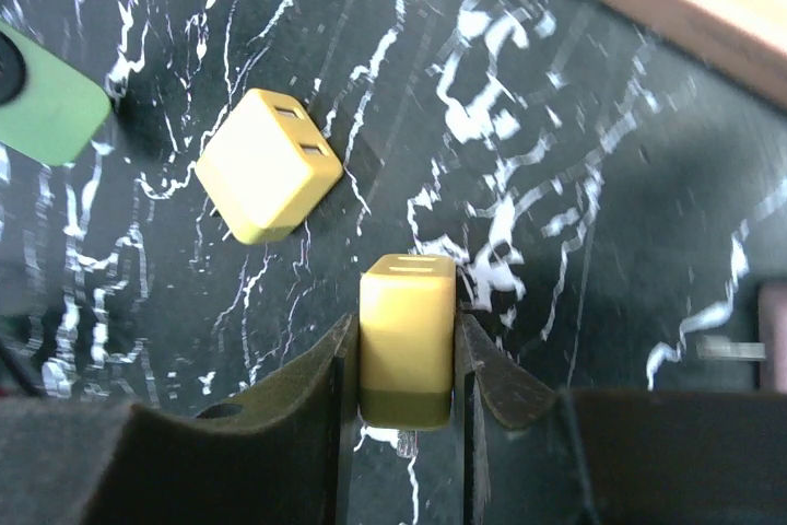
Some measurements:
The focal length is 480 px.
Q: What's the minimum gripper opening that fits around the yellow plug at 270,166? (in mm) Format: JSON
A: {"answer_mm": 44}
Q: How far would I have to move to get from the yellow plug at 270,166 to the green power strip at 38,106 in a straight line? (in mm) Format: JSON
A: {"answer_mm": 130}
